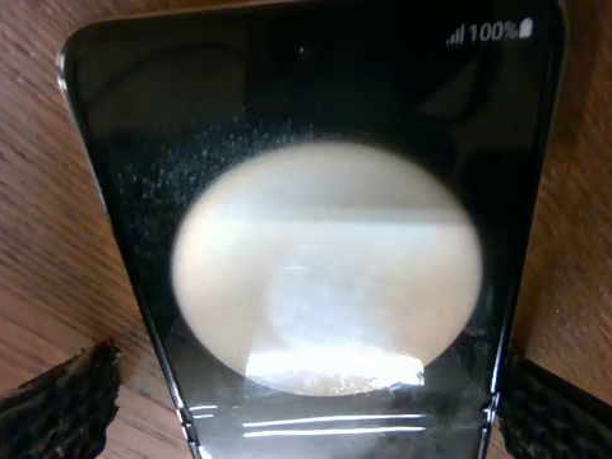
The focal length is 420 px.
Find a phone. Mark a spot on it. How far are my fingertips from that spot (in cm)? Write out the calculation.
Where the fingertips would meet: at (310, 376), depth ≈ 9.5 cm
Phone: at (420, 78), depth ≈ 6.2 cm
Ahead = object depth - fingertip depth = 6.2 - 9.5 = -3.3 cm
Right of the fingertips ≈ 1.7 cm
Down from the fingertips ≈ -5.7 cm
Straight-line distance = sqrt(ahead^2 + right^2 + down^2) = sqrt((-3.3)^2 + 1.7^2 + (-5.7)^2) = 6.8 cm
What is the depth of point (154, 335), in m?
0.09
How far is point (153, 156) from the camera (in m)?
0.07
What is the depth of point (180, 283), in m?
0.08
